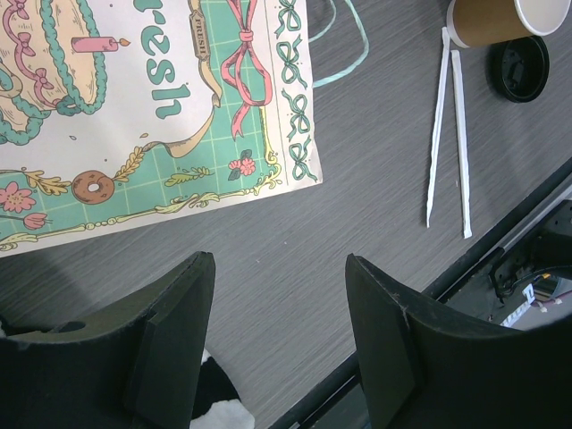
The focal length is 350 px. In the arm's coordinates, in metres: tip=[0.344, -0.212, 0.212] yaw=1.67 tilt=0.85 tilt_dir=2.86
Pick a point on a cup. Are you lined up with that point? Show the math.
Cup: at (477, 22)
Where the gripper would land if lowered vertically: (198, 214)
Gap right in the picture ≈ 0.295 m
Gap up in the picture ≈ 0.206 m
Picture right, in the arm's axes = (cos(yaw), sin(yaw)) = (cos(1.67), sin(1.67)) = (-0.099, 0.995)
Picture up, in the arm's axes = (-sin(yaw), cos(yaw)) = (-0.995, -0.099)
Move = gap right · picture right + gap up · picture up = 0.295 · (-0.099, 0.995) + 0.206 · (-0.995, -0.099) = (-0.234, 0.273) m
Goal = tip + move = (0.344, -0.212) + (-0.234, 0.273) = (0.110, 0.061) m
Length of the move = √((-0.234)² + 0.273²) = 0.360 m
Lined up (within 0.02 m)? 0.360 ≥ 0.02, so no
